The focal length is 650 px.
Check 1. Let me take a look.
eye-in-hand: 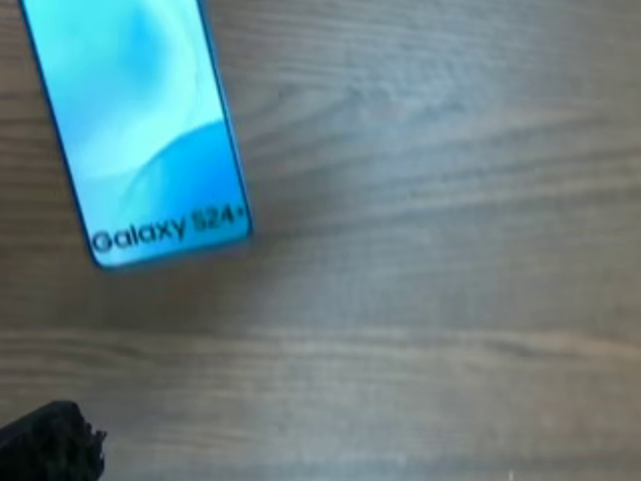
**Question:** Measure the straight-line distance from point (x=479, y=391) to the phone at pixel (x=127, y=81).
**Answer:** Approximately 23.7 cm.

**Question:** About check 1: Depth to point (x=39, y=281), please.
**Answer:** Approximately 32.4 cm.

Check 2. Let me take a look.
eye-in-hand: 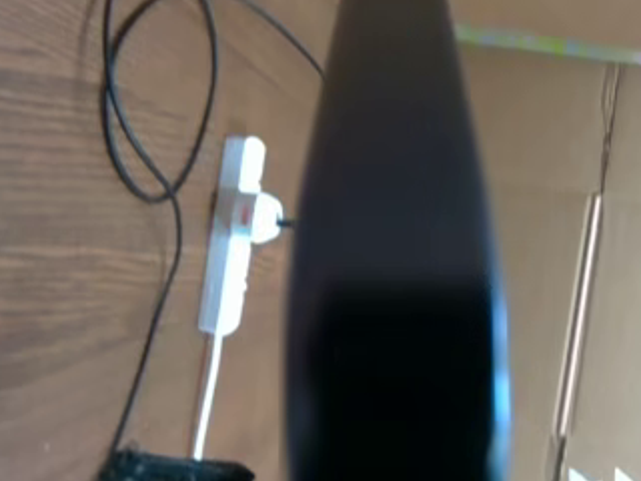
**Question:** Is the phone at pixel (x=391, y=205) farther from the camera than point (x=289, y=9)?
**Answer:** No.

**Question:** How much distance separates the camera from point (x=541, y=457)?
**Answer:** Approximately 100.5 cm.

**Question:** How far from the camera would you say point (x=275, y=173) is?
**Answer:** Approximately 84.4 cm.

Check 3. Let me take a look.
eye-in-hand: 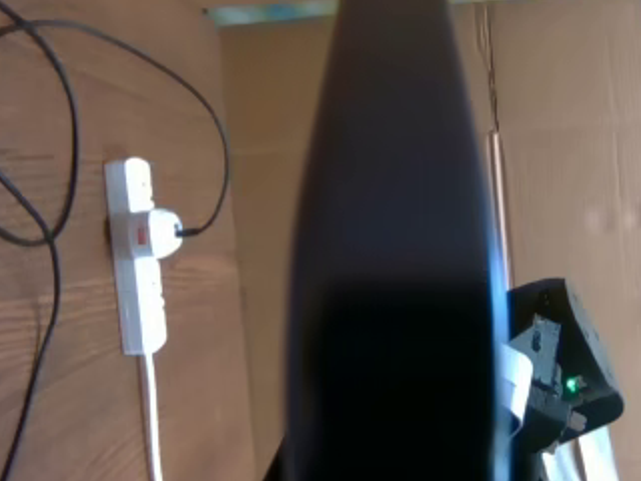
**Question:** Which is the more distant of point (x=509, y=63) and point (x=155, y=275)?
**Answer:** Point (x=509, y=63).

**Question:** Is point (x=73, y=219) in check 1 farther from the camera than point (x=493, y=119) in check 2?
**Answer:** No.

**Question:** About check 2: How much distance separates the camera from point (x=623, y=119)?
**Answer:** Approximately 96.8 cm.

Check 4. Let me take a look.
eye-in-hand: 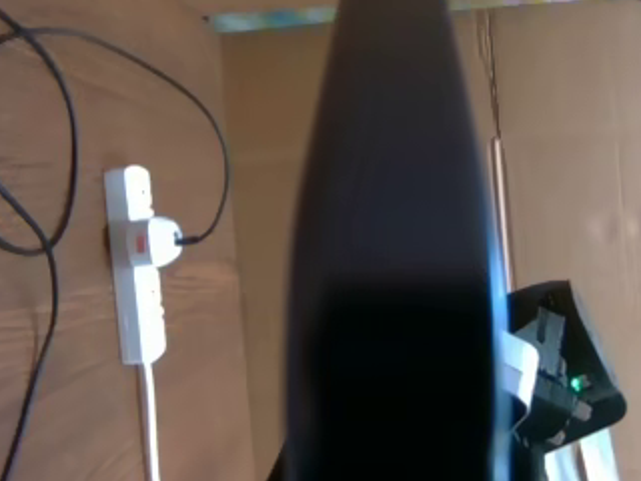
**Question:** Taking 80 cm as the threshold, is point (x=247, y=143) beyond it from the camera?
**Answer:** Yes.

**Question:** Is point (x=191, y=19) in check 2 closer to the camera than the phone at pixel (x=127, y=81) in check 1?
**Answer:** No.

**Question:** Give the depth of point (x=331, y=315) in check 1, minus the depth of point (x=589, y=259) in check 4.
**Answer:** -67.6 cm.

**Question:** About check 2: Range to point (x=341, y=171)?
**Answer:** Approximately 5.9 cm.

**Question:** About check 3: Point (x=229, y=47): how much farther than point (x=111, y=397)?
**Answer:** Approximately 41.5 cm.

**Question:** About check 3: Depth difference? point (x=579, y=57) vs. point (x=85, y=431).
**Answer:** Approximately 35.7 cm.

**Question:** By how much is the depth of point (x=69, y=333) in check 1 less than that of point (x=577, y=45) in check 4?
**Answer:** 66.5 cm.

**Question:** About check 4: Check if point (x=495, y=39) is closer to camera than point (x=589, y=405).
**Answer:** No.

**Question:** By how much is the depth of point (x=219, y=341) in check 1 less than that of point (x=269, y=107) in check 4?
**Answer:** 76.5 cm.

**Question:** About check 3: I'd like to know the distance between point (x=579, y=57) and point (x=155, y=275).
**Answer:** Approximately 73.0 cm.

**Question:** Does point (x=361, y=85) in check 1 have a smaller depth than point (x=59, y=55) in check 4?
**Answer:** Yes.

